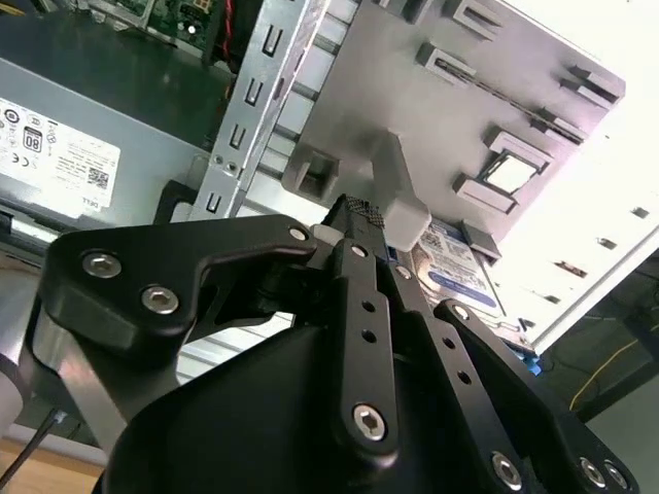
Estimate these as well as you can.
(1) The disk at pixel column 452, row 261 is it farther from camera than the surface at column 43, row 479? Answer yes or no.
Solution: No
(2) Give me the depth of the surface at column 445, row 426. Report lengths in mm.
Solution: 75 mm
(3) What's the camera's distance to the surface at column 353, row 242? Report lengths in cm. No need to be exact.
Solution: 12 cm
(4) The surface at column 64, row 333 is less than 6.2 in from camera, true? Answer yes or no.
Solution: Yes
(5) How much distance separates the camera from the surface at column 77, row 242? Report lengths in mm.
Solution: 74 mm
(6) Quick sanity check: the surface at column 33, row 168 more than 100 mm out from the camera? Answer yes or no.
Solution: Yes
